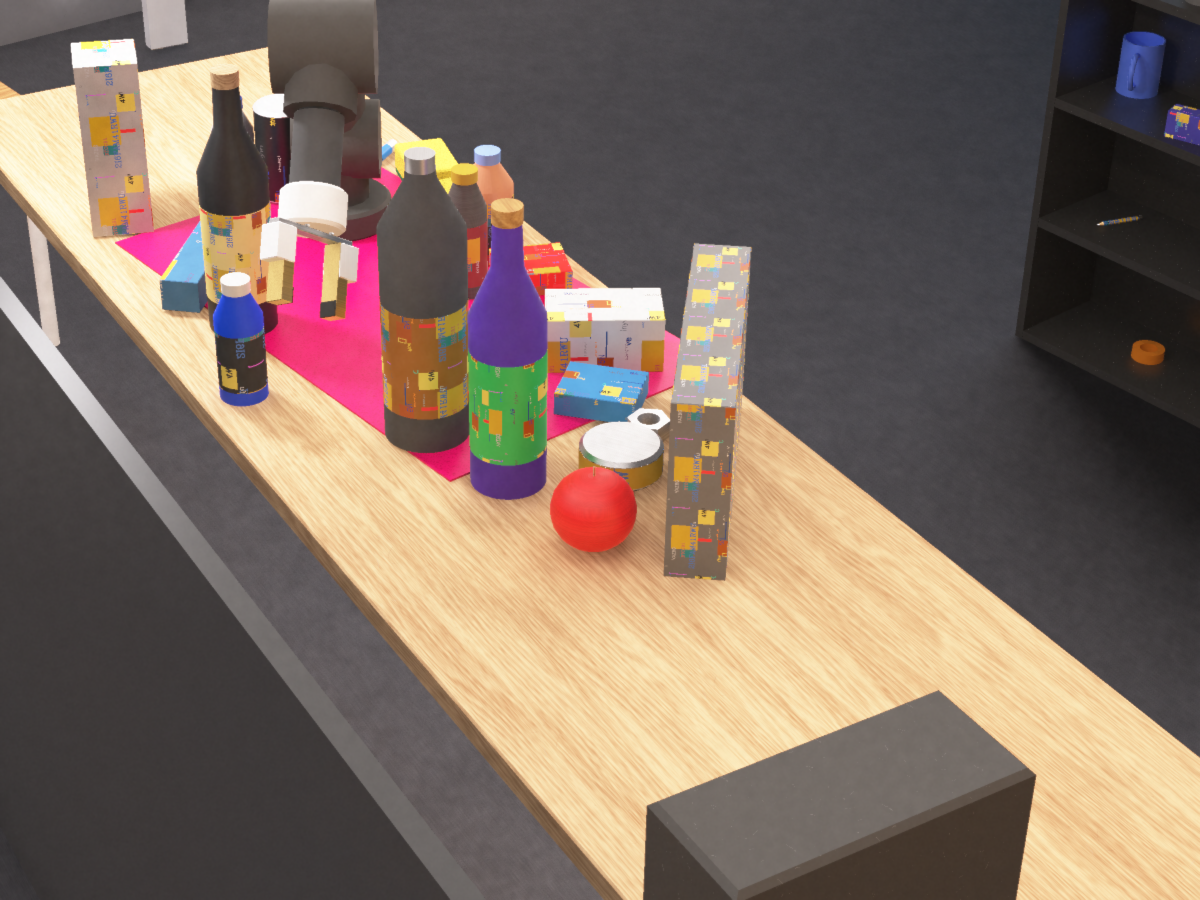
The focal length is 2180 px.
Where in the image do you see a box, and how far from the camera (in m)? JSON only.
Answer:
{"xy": [112, 137], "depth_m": 2.540}

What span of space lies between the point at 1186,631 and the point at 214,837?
1.837m

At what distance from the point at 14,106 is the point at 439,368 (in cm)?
106.4

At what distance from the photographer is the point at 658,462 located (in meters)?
2.161

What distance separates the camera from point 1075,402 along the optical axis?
151.15 inches

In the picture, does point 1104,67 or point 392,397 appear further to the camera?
point 1104,67

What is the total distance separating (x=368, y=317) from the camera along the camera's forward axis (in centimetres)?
244.7

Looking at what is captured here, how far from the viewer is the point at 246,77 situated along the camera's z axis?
302.8cm

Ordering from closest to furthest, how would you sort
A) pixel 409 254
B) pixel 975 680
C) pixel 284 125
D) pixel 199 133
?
pixel 975 680 → pixel 409 254 → pixel 284 125 → pixel 199 133

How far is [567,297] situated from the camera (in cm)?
235.9

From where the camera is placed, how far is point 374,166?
2.567 metres

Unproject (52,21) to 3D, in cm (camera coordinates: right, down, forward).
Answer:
(-130.6, -102.2, 519.9)

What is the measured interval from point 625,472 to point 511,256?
25.7 cm

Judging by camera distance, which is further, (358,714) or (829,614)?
(358,714)

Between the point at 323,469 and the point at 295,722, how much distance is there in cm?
60.9

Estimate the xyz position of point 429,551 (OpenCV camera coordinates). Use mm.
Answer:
(-162, 96, 2067)

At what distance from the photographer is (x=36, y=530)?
7.208 feet

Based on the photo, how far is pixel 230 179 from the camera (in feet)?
7.545
